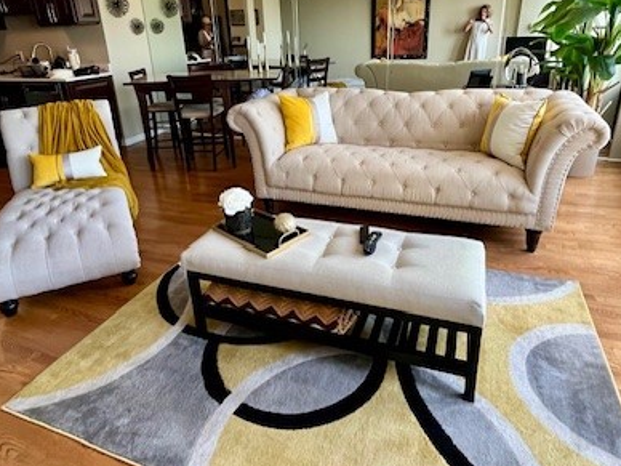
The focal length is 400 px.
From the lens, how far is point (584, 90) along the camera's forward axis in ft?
10.1

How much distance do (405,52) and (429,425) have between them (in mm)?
4624

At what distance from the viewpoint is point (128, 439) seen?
1447 mm

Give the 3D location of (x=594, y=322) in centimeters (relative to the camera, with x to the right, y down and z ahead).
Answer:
(127, 38, 190)

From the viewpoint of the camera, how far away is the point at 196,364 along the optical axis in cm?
172

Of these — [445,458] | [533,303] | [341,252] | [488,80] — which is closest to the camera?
[445,458]

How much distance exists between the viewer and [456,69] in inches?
149

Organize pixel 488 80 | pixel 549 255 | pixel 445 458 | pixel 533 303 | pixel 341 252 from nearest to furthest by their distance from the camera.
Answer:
1. pixel 445 458
2. pixel 341 252
3. pixel 533 303
4. pixel 549 255
5. pixel 488 80

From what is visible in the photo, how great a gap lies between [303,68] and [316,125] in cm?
243

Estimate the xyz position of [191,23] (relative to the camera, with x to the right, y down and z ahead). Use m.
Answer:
(-2.01, -3.55, 6.34)

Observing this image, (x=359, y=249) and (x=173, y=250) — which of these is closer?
(x=359, y=249)

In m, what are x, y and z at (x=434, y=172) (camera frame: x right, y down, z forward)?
(0.74, -0.38, 2.41)

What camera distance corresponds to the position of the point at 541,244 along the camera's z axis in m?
2.52

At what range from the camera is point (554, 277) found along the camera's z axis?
219 centimetres

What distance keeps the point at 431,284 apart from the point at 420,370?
44 centimetres

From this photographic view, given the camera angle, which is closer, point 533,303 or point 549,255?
point 533,303

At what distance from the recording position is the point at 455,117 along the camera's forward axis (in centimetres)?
276

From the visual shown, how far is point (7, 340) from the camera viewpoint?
1896 millimetres

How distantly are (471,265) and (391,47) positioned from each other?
408 cm

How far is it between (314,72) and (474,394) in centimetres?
422

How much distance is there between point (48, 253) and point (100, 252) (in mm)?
222

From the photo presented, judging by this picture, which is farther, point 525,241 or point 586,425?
point 525,241

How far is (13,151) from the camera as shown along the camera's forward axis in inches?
99.2
